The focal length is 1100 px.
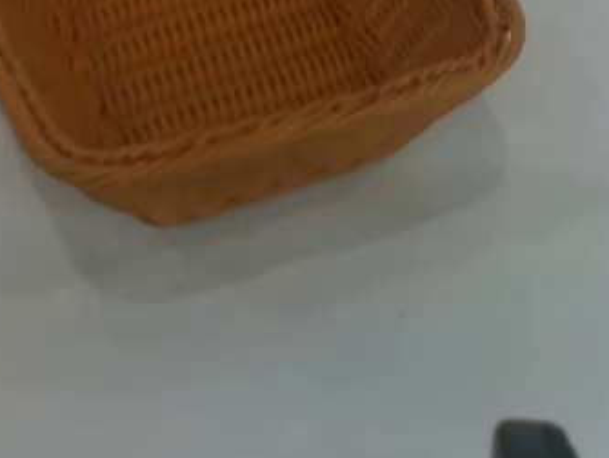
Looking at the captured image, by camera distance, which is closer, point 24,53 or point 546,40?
point 24,53

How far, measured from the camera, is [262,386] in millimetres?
447

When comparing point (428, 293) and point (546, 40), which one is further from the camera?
point (546, 40)

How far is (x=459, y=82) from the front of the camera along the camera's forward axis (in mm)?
406

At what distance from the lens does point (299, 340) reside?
1.501 feet

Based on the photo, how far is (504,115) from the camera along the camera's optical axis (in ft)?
1.702

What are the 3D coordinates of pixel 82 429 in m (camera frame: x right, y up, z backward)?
(-0.086, -0.078, -0.435)

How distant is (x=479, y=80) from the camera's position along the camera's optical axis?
41.4cm

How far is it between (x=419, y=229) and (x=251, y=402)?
109mm

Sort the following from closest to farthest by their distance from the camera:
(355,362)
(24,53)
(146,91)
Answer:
(24,53) < (355,362) < (146,91)

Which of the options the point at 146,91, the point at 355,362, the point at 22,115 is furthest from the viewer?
the point at 146,91

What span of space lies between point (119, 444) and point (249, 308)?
0.077 meters

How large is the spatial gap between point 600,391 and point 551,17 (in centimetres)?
19.9

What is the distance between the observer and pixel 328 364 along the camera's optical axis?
1.483ft

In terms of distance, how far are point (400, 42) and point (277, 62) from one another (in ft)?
0.195

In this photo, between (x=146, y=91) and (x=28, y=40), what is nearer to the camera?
(x=28, y=40)

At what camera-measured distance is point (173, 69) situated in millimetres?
505

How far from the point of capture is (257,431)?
0.437 metres

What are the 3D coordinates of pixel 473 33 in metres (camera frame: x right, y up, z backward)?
(0.066, 0.077, -0.431)

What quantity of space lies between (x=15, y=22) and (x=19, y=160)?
7.8 cm

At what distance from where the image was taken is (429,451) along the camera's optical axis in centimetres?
43.5

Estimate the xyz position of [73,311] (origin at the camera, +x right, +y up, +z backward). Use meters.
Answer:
(-0.095, -0.034, -0.461)

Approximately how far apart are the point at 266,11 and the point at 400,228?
12.4 centimetres
